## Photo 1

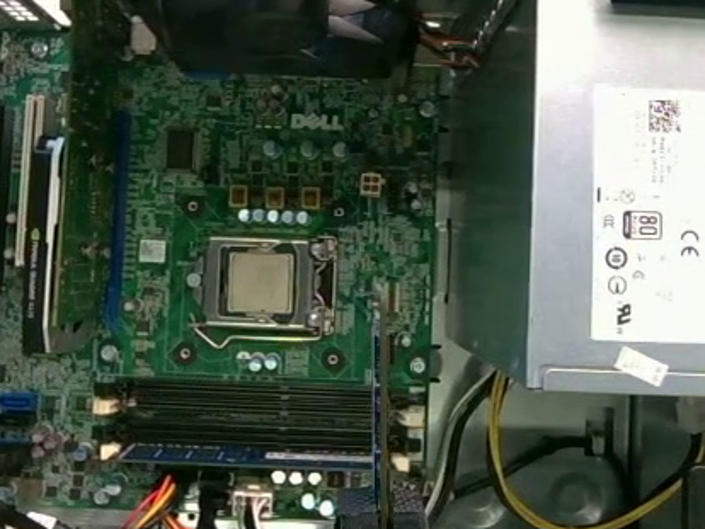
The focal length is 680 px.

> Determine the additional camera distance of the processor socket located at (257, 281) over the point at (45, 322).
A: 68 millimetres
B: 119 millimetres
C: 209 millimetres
A
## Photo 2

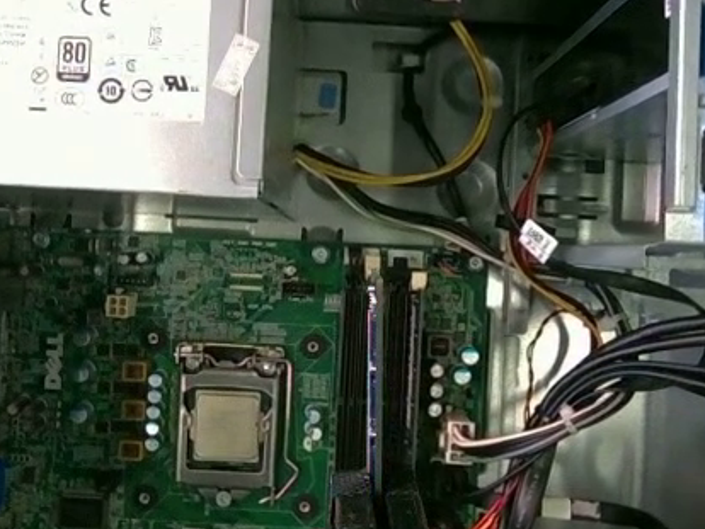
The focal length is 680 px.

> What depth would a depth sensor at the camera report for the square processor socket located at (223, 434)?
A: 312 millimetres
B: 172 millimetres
A
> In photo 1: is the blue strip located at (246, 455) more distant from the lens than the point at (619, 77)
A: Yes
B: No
A
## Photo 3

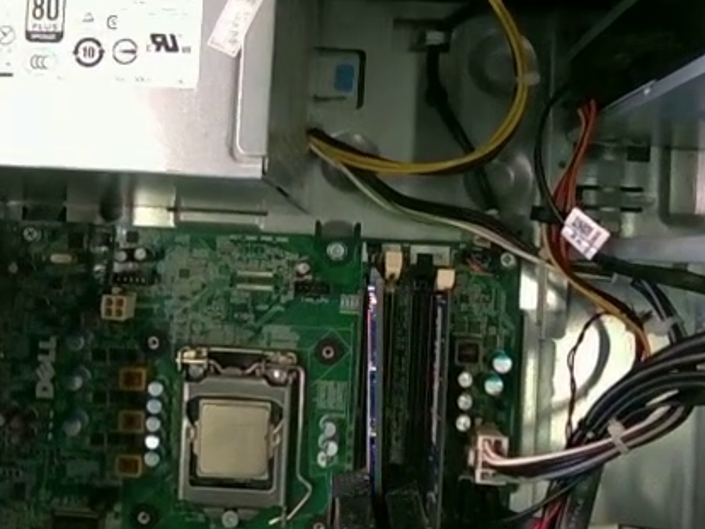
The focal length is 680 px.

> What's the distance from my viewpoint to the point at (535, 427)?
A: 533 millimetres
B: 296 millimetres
B
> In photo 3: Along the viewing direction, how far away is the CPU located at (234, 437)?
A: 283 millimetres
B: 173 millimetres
A
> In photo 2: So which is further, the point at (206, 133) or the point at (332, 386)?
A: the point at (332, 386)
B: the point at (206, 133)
A
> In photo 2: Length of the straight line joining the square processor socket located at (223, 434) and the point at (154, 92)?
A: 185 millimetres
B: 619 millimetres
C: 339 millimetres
A
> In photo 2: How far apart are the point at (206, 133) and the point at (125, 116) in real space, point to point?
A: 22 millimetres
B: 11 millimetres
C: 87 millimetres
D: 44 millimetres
A
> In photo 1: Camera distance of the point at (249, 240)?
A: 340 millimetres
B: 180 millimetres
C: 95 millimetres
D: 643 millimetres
A
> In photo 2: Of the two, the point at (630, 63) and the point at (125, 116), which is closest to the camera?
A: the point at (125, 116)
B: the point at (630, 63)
A
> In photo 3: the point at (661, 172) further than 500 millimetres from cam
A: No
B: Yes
A
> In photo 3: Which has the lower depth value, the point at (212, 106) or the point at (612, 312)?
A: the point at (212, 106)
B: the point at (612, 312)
A
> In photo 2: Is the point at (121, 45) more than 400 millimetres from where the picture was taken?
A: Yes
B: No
B
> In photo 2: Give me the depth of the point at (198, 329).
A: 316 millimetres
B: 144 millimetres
A
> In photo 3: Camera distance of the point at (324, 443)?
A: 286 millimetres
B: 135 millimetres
A
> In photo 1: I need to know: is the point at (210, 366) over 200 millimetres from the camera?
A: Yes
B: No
A
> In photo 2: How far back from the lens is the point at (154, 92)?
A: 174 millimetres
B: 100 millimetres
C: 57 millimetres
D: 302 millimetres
A
